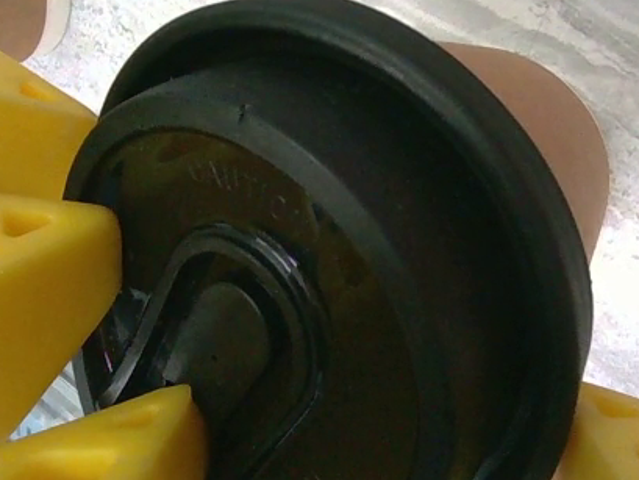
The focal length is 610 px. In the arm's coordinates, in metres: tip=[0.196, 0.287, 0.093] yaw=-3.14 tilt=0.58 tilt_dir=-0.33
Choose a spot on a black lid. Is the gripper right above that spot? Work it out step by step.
Black lid: pixel (383, 274)
Where the gripper would land: (374, 411)
Error right in the picture ≈ 0.011 m
Error up in the picture ≈ 0.031 m
Picture right, in the arm's axes = (cos(yaw), sin(yaw)) = (cos(-3.14), sin(-3.14)) = (-1.000, -0.002)
Picture up, in the arm's axes = (-sin(yaw), cos(yaw)) = (0.002, -1.000)
Move = error right × picture right + error up × picture up = 0.011 × (-1.000, -0.002) + 0.031 × (0.002, -1.000) = (-0.011, -0.031) m
Target = tip + move = (0.196, 0.287) + (-0.011, -0.031) = (0.185, 0.256) m
Length of the move = √((-0.011)² + (-0.031)²) = 0.033 m
Lined up (within 0.02 m)? 0.033 ≥ 0.02, so no
